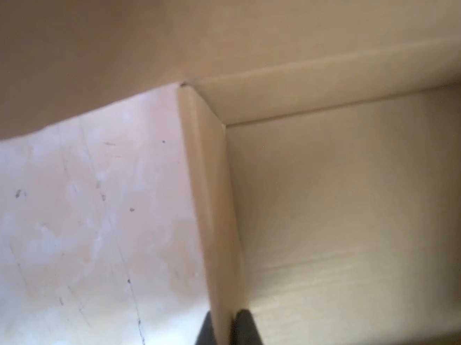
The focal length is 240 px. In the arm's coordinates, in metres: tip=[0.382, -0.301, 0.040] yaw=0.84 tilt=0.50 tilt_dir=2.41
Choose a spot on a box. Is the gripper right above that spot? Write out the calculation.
Box: at (371, 126)
Where the gripper would land: (225, 297)
Error right in the image ≈ 0.075 m
Error up in the image ≈ 0.083 m
Image right, in the arm's axes = (cos(yaw), sin(yaw)) = (cos(0.84), sin(0.84)) = (0.667, 0.745)
Image up, in the arm's axes = (-sin(yaw), cos(yaw)) = (-0.745, 0.667)
Move = error right × image right + error up × image up = 0.075 × (0.667, 0.745) + 0.083 × (-0.745, 0.667) = (-0.012, 0.111) m
New position = tip + move = (0.382, -0.301) + (-0.012, 0.111) = (0.370, -0.190) m
Length of the move = √((-0.012)² + 0.111²) = 0.112 m
Lined up (within 0.02 m)? 0.112 ≥ 0.02, so no
